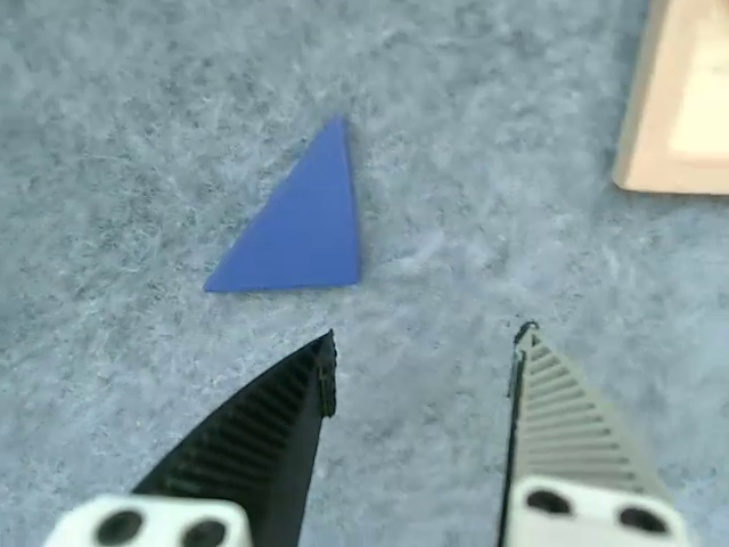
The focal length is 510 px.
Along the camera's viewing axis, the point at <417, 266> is 16 cm out.
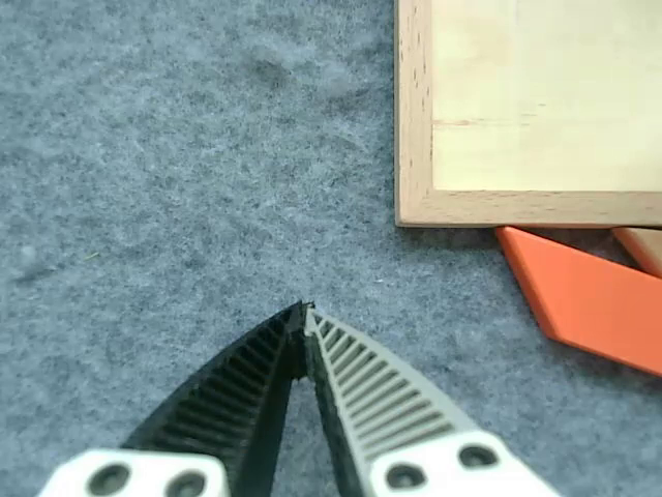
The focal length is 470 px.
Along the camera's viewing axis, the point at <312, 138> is 14 cm out.
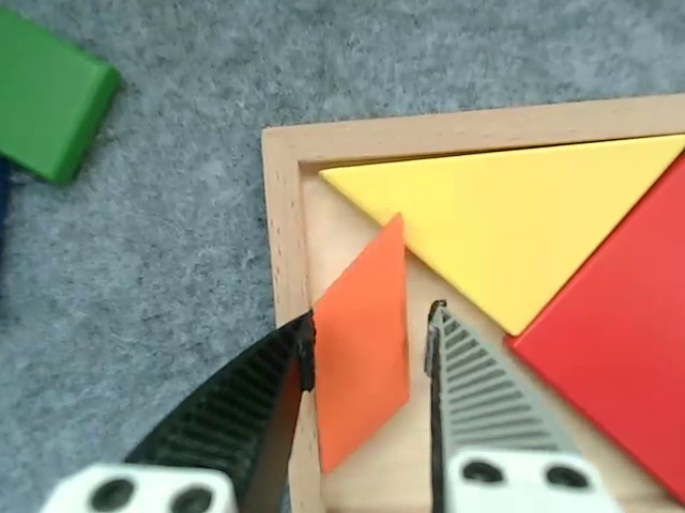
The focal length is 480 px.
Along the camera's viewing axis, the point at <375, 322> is 13 cm out.
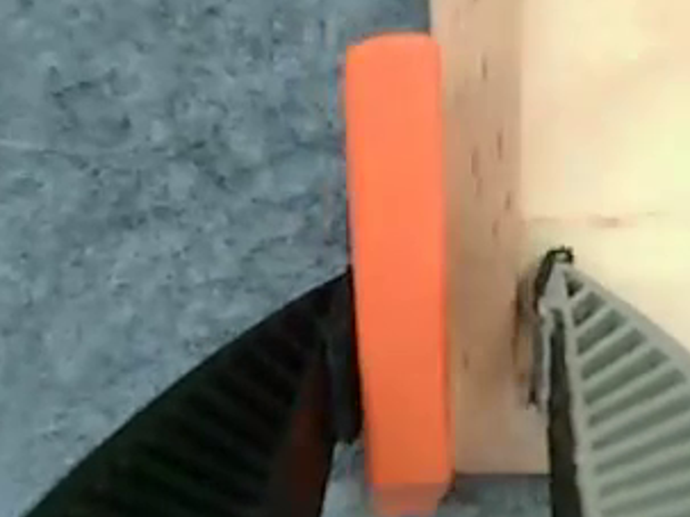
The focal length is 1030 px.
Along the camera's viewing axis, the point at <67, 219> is 13 cm out.
